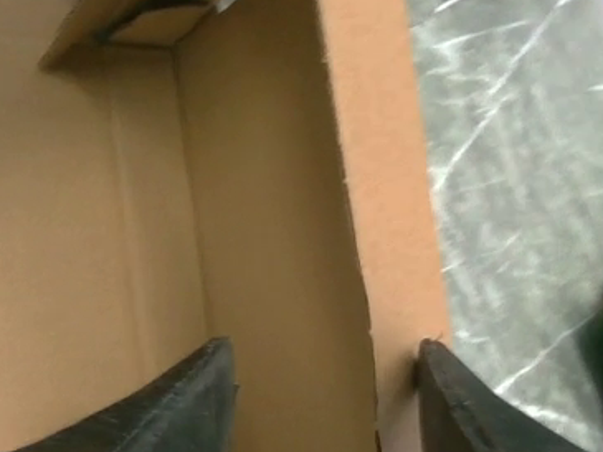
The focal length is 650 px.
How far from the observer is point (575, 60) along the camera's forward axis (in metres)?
0.461

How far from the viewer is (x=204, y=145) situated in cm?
25.7

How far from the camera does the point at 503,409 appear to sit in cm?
9.7

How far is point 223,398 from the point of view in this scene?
0.134 m

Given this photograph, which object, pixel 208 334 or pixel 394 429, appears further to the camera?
pixel 208 334

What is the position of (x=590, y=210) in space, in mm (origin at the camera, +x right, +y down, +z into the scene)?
(203, -11, 446)

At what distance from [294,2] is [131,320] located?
128 millimetres

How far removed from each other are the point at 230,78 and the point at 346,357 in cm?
10.9

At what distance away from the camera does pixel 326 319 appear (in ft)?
0.649

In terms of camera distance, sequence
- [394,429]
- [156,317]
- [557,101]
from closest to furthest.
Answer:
[394,429] < [156,317] < [557,101]

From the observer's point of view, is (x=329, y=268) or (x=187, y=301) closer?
(x=329, y=268)

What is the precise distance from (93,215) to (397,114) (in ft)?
0.437

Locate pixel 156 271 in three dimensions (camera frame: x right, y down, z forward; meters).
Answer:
(-0.056, 0.018, 0.255)

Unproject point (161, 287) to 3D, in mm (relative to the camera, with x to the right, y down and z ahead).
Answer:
(-54, 24, 255)

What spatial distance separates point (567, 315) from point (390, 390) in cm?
30.6

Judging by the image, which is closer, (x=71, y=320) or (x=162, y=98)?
(x=71, y=320)

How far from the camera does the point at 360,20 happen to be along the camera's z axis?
15.5 centimetres

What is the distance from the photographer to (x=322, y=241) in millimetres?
197

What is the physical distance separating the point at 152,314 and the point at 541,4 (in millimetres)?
346

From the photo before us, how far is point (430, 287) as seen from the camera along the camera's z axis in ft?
0.519

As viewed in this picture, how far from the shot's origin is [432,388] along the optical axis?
117 millimetres

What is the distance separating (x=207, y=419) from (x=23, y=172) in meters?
0.148

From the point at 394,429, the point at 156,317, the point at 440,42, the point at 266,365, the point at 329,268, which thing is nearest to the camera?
the point at 394,429
